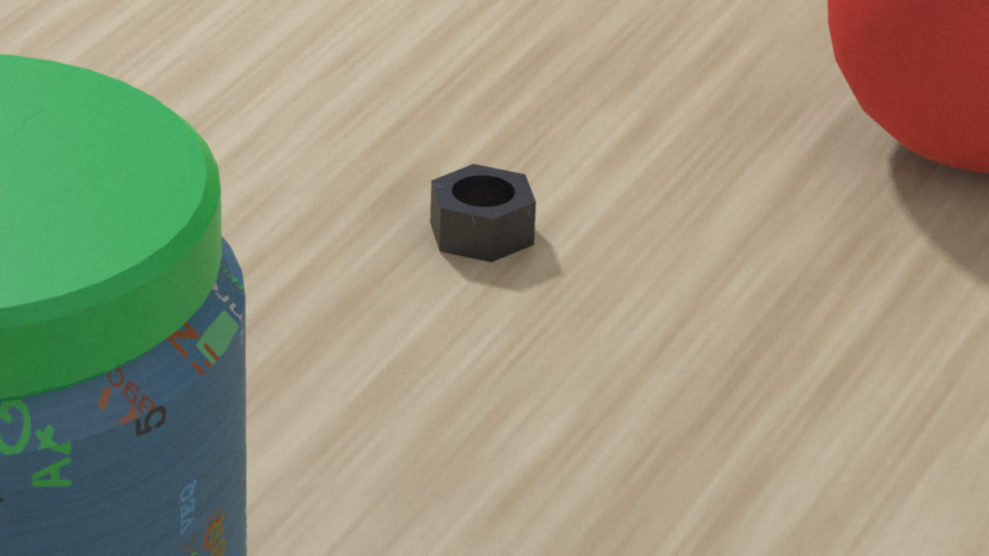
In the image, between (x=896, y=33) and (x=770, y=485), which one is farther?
(x=896, y=33)

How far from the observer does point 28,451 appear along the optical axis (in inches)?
18.93

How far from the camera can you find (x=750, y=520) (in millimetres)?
633

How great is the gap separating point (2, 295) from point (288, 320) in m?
0.210

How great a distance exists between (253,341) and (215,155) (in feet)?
0.237

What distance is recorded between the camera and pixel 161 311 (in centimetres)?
49.0

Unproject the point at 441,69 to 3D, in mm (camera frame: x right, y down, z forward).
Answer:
(-12, -45, 775)

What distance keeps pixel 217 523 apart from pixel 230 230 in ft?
0.666

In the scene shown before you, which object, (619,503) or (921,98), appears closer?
(619,503)

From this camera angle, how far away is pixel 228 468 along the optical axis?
1.691 ft

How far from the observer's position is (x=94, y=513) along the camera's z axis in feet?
1.612

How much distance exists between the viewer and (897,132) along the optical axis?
728mm

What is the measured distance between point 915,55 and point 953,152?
0.025 metres

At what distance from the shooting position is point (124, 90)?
1.727ft

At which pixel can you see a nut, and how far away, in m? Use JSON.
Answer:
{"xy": [482, 212], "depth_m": 0.702}

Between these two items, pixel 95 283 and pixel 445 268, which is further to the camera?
pixel 445 268

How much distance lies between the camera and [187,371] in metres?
0.497

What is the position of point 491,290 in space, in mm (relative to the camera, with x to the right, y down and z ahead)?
(-1, 2, 697)
